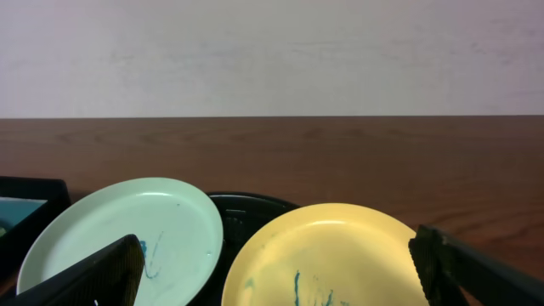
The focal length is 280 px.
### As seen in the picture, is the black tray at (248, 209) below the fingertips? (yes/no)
No.

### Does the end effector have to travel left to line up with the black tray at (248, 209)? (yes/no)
yes

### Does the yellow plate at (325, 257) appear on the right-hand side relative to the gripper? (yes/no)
yes

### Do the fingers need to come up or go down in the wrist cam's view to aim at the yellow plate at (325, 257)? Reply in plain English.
To face the yellow plate at (325, 257) head-on, the arm should shift in its camera frame down.

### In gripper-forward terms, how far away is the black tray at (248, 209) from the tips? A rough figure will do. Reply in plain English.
The fingertips would come level with the black tray at (248, 209) after a forward move of 22 cm.

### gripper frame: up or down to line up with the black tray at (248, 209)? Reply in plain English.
For pointing at the black tray at (248, 209), the required vertical shift in gripper coordinates is down.

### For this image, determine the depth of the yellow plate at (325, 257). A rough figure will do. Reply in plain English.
The camera is separated from the yellow plate at (325, 257) by 27 cm.

